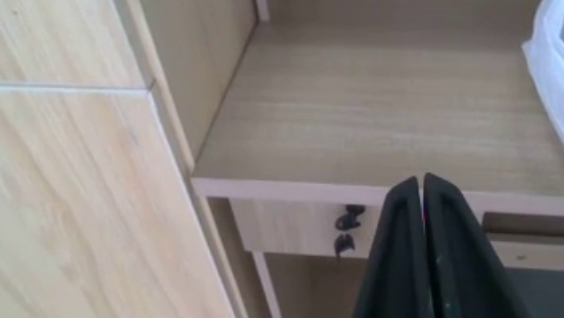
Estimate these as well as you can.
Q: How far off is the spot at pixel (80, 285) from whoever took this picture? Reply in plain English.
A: Estimated at 75.4 centimeters.
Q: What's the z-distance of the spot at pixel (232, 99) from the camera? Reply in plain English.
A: I'd estimate 67.4 centimeters.
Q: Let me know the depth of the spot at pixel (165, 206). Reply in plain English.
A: The camera is 62.0 centimeters from the spot at pixel (165, 206).
